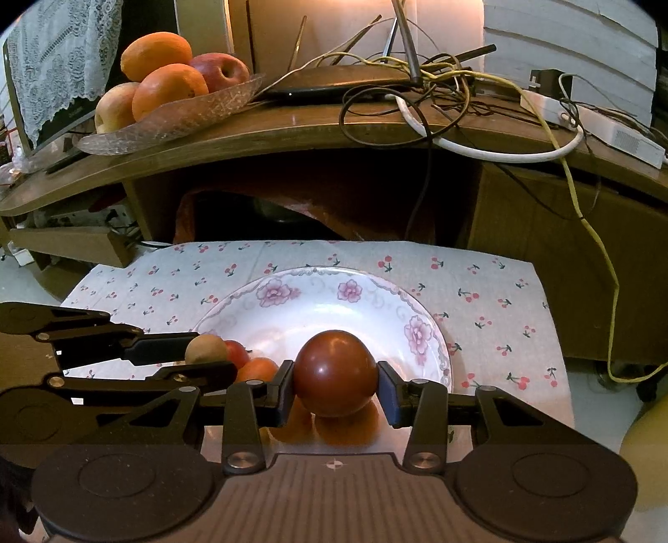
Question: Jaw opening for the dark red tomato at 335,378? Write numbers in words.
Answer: thirty-five millimetres

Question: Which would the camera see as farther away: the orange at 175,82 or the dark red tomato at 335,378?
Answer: the orange

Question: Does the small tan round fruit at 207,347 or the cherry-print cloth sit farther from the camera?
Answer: the cherry-print cloth

